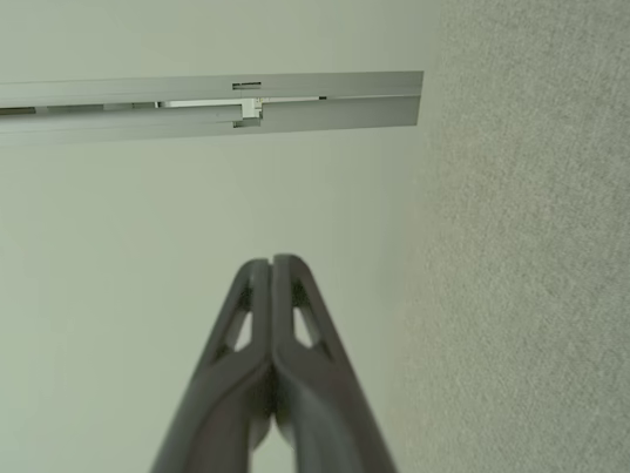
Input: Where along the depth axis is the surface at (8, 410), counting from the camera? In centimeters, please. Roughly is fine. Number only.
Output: 99
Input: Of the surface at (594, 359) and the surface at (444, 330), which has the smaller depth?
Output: surface at (594, 359)
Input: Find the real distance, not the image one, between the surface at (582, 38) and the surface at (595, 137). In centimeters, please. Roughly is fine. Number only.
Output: 4
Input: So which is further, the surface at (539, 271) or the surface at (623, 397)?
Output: surface at (539, 271)
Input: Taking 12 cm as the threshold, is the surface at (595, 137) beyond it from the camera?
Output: Yes
